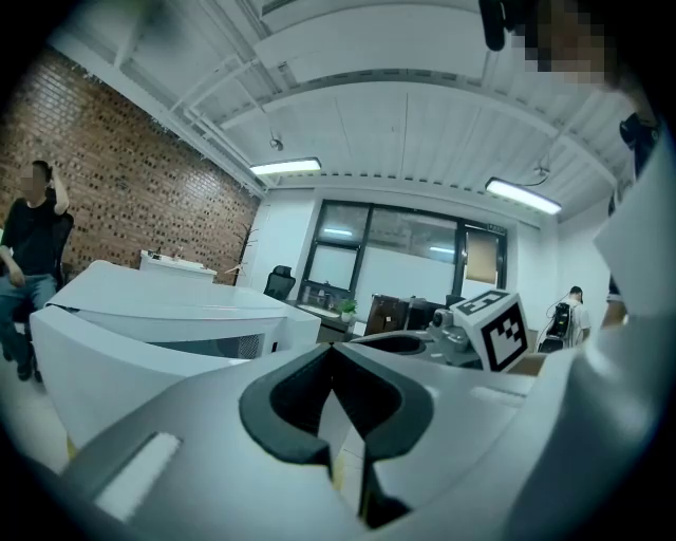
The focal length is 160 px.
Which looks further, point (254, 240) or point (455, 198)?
point (254, 240)

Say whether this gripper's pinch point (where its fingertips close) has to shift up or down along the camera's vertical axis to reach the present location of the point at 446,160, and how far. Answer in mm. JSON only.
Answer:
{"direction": "up", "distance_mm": 1540}

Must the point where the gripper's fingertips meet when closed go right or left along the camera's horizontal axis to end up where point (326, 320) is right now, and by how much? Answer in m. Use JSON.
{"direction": "left", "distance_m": 0.089}

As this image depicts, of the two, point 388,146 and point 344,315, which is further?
point 388,146

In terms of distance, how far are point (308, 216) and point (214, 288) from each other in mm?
2731

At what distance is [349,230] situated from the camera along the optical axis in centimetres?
294.2

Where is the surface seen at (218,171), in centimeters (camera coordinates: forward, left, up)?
(217.3, 207.4, 170.9)

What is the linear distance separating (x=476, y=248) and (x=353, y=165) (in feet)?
8.497

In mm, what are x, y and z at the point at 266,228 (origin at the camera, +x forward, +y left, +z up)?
(3088, 1428, 823)

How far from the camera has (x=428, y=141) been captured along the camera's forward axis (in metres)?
1.501

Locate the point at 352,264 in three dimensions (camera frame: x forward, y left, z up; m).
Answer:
(2.829, -0.288, 0.071)

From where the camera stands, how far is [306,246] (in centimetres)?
293.3

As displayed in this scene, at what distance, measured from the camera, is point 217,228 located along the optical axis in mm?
2468

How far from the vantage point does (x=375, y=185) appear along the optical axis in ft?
8.089

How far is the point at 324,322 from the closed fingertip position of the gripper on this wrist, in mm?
1352

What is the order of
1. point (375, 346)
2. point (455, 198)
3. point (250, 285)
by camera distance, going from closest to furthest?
point (375, 346) < point (455, 198) < point (250, 285)

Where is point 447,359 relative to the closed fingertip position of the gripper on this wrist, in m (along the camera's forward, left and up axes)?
(0.008, -0.095, -0.031)

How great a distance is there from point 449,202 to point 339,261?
7.103ft

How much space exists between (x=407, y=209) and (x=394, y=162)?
957 millimetres

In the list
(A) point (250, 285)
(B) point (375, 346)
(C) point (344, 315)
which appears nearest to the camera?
(B) point (375, 346)

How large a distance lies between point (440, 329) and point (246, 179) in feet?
12.091

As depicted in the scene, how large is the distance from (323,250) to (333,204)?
0.998 meters

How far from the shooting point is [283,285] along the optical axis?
7.852 ft

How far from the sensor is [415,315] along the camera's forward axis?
3.771 feet

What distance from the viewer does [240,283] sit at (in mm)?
3021

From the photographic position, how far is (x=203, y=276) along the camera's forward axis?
2.010 meters

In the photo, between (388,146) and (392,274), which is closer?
(388,146)
